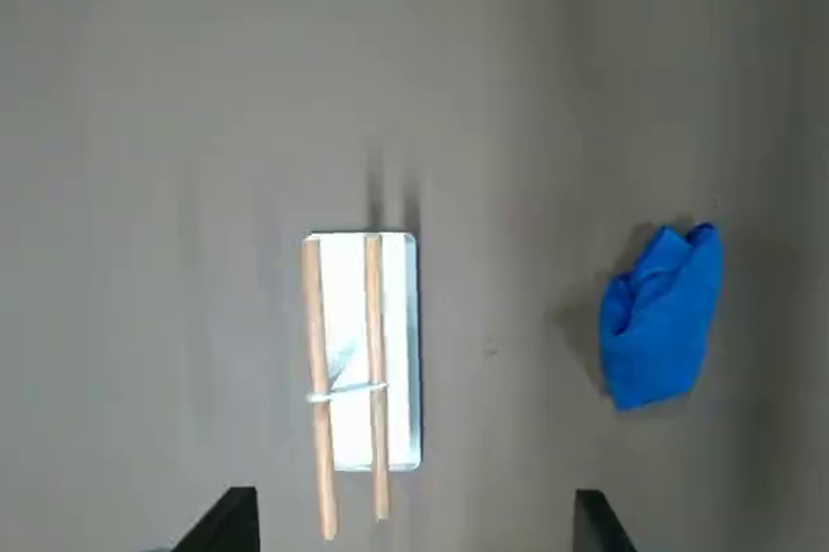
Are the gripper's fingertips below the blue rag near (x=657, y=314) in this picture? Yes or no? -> yes
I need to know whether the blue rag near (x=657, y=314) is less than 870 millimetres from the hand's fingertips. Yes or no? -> yes
